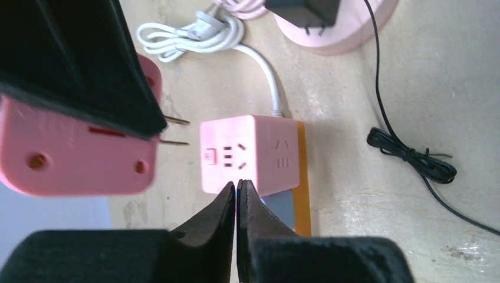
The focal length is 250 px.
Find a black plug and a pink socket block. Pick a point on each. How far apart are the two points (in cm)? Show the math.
Black plug: at (308, 13), depth ~ 18.0 cm
Pink socket block: at (249, 142), depth ~ 17.8 cm
Gap in the image plane ~ 10.2 cm
Depth gap = 18.0 - 17.8 = 0.2 cm
Distance = sqrt(gap in the image plane**2 + depth gap**2) = sqrt(10.2**2 + 0.2**2) = 10.2 cm
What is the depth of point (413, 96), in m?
0.190
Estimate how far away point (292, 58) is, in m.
0.253
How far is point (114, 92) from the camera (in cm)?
9.7
